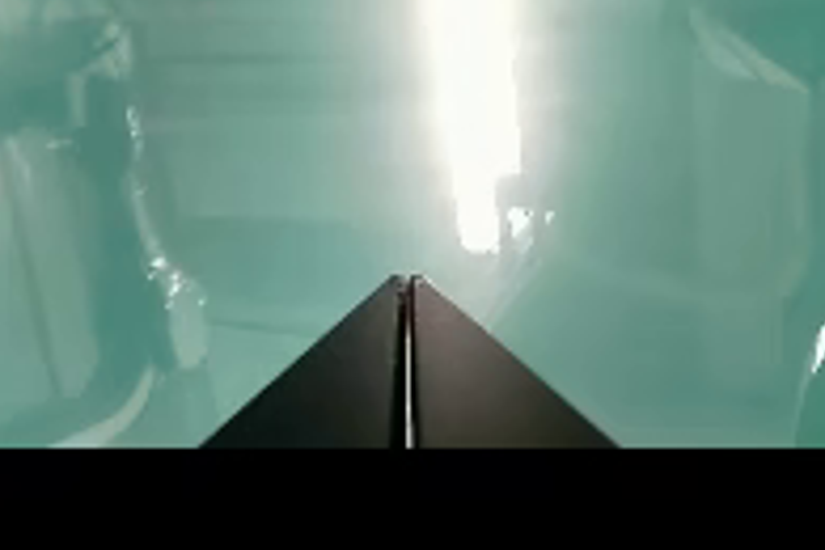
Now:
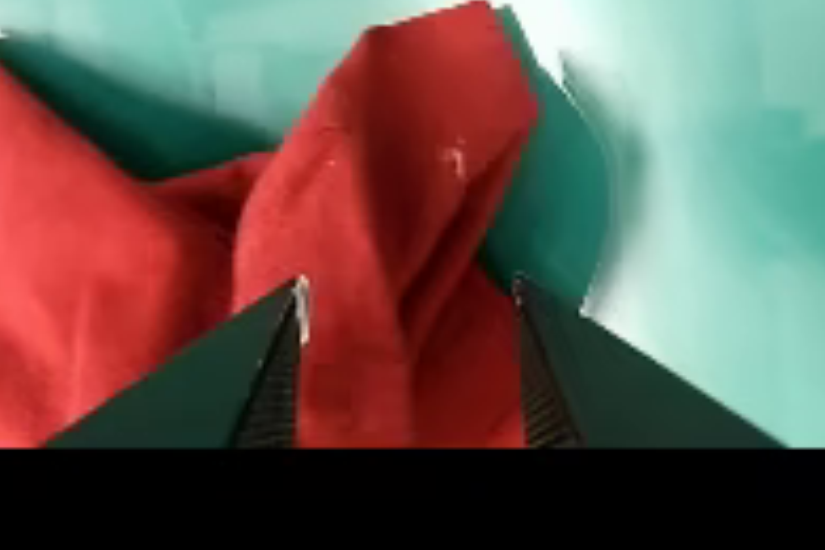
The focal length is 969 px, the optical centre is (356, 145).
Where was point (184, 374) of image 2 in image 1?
on the gripper
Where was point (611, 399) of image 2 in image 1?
on the gripper
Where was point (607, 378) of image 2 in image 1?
on the gripper
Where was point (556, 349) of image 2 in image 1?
on the gripper
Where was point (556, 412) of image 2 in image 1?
on the gripper
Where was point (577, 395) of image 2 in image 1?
on the gripper
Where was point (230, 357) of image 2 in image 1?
on the gripper
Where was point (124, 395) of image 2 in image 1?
on the gripper
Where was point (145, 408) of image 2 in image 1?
on the gripper
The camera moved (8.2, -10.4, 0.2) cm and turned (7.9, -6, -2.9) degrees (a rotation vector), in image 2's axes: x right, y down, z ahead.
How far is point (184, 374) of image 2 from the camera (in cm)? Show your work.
Match in image 1: it moves with the camera, so can't triangulate
Depth: about 14.9 cm
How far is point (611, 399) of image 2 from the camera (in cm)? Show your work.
Match in image 1: it moves with the camera, so can't triangulate
Depth: about 13.8 cm
